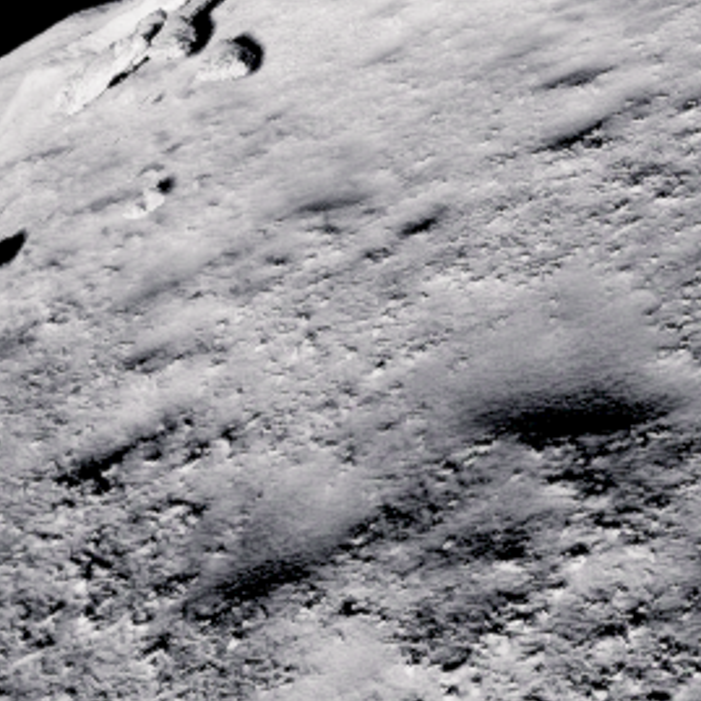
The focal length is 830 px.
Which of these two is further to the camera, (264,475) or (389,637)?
(264,475)

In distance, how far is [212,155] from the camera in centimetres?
991

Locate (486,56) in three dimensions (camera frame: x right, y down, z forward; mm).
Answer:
(1402, -2961, 8327)

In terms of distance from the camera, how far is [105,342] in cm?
756

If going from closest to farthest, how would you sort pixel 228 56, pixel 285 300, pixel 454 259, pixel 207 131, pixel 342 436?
1. pixel 342 436
2. pixel 454 259
3. pixel 285 300
4. pixel 207 131
5. pixel 228 56

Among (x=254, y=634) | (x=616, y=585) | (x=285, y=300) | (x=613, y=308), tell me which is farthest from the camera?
(x=285, y=300)

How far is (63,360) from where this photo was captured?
771 cm

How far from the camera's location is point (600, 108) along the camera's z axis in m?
6.27

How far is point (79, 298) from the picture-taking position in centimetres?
861

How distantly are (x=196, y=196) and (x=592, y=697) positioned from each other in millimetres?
7416

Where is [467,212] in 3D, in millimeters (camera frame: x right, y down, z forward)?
(892, -1015, 6097)

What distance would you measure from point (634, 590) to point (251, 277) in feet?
15.8

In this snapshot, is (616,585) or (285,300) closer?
(616,585)

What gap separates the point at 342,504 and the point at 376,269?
2.27 meters

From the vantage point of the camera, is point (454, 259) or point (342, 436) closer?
point (342, 436)

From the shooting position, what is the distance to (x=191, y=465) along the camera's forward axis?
5518mm

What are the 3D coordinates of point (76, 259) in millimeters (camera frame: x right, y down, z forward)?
(-2693, -936, 9429)

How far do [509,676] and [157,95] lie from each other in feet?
36.4

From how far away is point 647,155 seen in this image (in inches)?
214

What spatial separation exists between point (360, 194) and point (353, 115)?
6.14 feet

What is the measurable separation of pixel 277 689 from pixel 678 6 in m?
6.42

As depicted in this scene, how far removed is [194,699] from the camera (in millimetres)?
3885

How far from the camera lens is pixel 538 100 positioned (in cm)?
694
